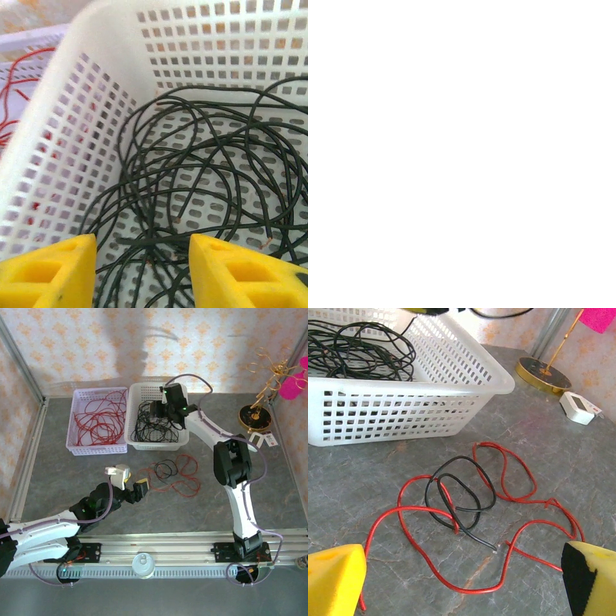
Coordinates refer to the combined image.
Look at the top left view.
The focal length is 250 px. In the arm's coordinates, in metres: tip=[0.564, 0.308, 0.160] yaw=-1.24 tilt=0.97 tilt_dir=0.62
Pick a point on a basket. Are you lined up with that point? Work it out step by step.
Basket: at (62, 128)
Where the gripper would land if it went straight down: (201, 261)
Gap right in the picture ≈ -0.085 m
Gap up in the picture ≈ 0.094 m
Picture right, in the arm's axes = (cos(yaw), sin(yaw)) = (cos(-1.24), sin(-1.24)) = (0.325, -0.946)
Picture up, in the arm's axes = (-sin(yaw), cos(yaw)) = (0.946, 0.325)
Move = gap right × picture right + gap up × picture up = -0.085 × (0.325, -0.946) + 0.094 × (0.946, 0.325) = (0.061, 0.111) m
Target = tip + move = (0.564, 0.308) + (0.061, 0.111) = (0.625, 0.419) m
Length of the move = √(0.061² + 0.111²) = 0.127 m
Lined up (within 0.02 m)? 0.127 ≥ 0.02, so no
